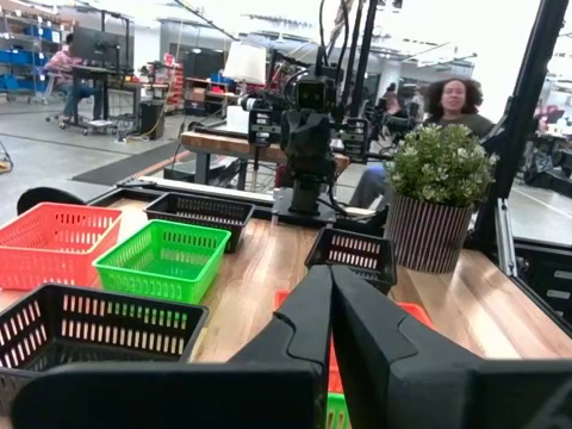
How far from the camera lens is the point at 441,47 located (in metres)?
3.908

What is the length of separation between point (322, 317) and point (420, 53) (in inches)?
177.07

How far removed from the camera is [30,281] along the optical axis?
17.06 inches

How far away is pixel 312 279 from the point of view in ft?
0.305

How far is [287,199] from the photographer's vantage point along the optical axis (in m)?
0.828

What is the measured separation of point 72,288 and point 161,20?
16.743 feet

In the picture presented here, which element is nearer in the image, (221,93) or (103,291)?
(103,291)

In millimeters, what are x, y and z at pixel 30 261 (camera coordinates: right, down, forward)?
(-275, 51, 422)

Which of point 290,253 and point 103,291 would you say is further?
point 290,253

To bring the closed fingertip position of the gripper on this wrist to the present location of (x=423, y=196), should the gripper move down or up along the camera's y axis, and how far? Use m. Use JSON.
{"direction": "up", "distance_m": 0.048}

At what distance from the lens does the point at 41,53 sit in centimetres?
475.8

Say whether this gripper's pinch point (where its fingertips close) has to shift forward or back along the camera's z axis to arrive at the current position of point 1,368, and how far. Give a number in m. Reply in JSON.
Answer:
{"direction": "forward", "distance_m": 0.159}

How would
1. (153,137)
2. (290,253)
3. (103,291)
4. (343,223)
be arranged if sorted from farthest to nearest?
(153,137) > (343,223) > (290,253) > (103,291)

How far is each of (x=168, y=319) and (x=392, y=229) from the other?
0.412 m

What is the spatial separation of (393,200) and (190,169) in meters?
2.150

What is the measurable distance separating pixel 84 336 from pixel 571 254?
0.895 meters

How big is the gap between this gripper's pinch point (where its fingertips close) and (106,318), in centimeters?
32.2

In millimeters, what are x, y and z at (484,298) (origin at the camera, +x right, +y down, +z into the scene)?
(298, 126, 565)

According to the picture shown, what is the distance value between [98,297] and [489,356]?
418 millimetres

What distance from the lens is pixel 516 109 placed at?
0.686 metres

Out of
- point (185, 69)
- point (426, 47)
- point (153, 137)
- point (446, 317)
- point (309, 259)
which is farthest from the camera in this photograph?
point (153, 137)

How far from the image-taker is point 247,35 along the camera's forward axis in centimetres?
453.8

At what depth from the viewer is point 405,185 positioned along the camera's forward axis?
0.612 metres

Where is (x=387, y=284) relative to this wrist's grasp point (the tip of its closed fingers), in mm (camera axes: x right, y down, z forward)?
(117, 69, 379)

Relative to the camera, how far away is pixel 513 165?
0.713 meters

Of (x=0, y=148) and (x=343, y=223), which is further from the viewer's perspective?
(x=0, y=148)

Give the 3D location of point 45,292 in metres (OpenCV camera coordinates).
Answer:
(-0.216, 0.070, 0.351)
